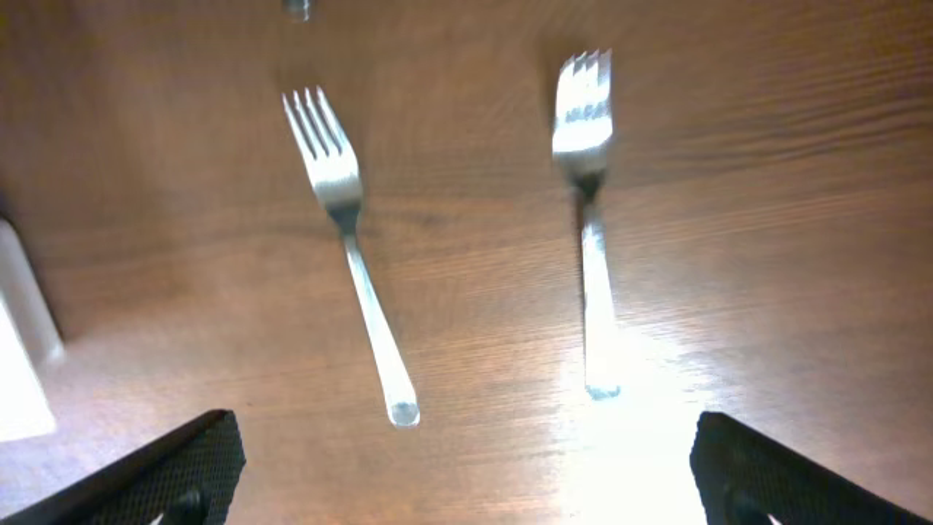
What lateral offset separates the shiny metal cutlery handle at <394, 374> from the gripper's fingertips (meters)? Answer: I'd say 0.041 m left.
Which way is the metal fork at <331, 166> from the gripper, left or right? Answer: Hmm, left.
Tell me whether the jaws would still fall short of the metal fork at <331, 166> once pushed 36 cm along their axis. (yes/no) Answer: No.
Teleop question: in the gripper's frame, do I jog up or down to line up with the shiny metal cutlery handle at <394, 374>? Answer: The gripper should go down.
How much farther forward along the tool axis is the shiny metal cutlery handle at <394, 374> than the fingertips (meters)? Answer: The shiny metal cutlery handle at <394, 374>: 0.153 m.
